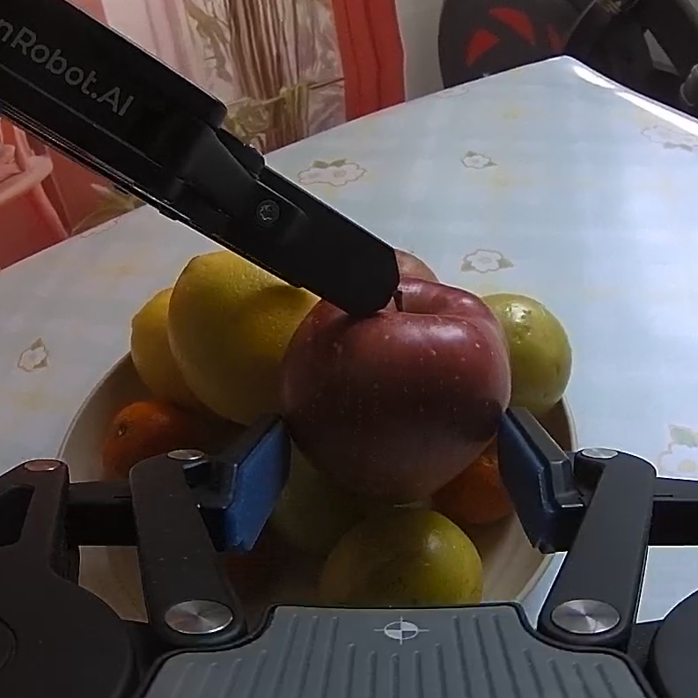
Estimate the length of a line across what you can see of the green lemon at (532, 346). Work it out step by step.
Real span ≈ 4.2 cm
Edge pixels: (519, 295), (549, 410)
Span in the image = sqrt((549 - 519)^2 + (410 - 295)^2) = 119 px
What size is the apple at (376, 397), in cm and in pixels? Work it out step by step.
Real span ≈ 4.7 cm
Edge pixels: (286, 424), (508, 360)
Span in the image = sqrt((508 - 286)^2 + (424 - 360)^2) = 231 px
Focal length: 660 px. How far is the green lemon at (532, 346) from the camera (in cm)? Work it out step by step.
Depth = focal length * real span / span in the image = 660 * 4.2 / 119 = 23.3 cm
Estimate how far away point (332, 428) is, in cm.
12.4
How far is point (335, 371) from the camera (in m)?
0.123
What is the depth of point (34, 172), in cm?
66.2
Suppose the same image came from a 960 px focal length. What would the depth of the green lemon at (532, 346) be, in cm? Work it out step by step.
Depth = focal length * real span / span in the image = 960 * 4.2 / 119 = 33.9 cm
